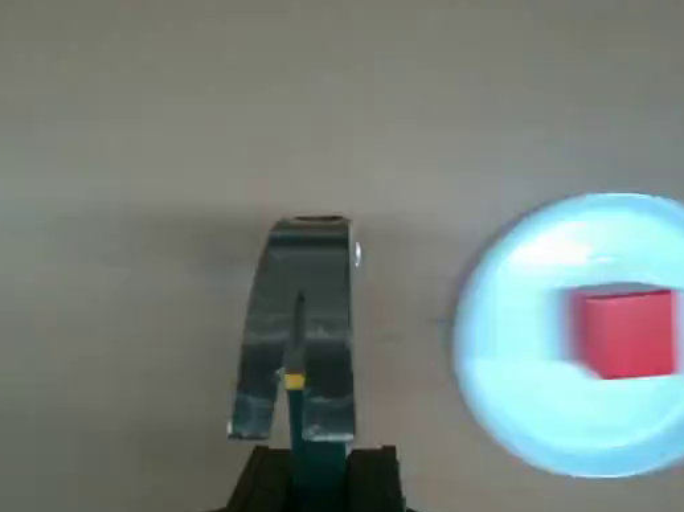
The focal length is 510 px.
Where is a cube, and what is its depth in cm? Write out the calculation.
Location: (626, 331)
Edge pixels: (623, 290), (626, 378)
Size in pixels = √((626 − 623)² + (378 − 290)²) = 88 px
True size ≈ 5.0 cm
Depth = focal length × true size ÷ size in pixels = 510 × 5.0 ÷ 88 = 29.0 cm
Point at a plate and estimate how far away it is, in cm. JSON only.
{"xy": [525, 412], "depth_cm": 34.2}
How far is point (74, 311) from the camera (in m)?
0.35
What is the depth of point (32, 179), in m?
0.34
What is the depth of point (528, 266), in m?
0.33
